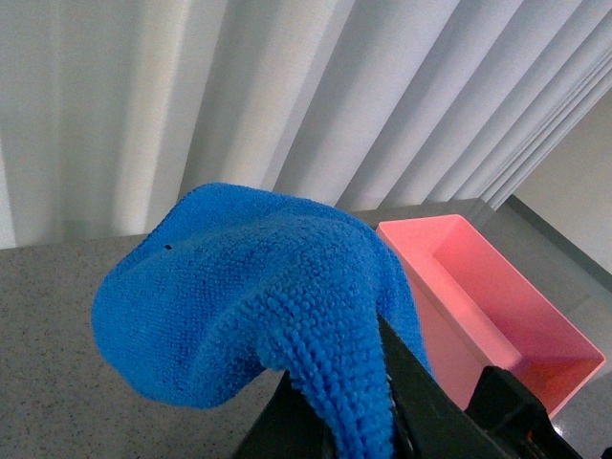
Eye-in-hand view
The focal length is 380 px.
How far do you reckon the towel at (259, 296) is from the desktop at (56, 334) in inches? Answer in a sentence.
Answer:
Taking depth into account, the towel at (259, 296) and the desktop at (56, 334) are 16.2 inches apart.
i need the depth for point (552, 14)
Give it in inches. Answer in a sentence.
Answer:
The scene depth at point (552, 14) is 25.2 inches.
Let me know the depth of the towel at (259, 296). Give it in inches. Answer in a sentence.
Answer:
The z-distance from the camera to the towel at (259, 296) is 2.9 inches.
